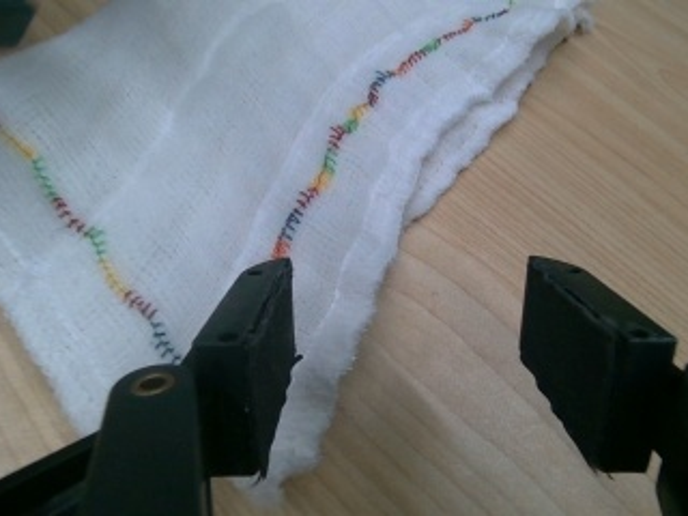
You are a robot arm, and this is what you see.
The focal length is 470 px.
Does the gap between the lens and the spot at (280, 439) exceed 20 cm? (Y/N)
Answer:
N.
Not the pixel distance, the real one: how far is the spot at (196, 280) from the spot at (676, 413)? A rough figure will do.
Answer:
Roughly 11 cm.
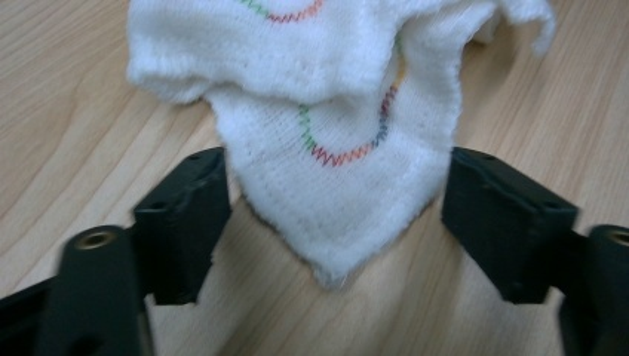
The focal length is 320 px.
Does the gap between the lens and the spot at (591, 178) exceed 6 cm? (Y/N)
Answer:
Y.
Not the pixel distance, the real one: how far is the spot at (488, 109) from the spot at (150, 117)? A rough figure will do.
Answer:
Roughly 13 cm.
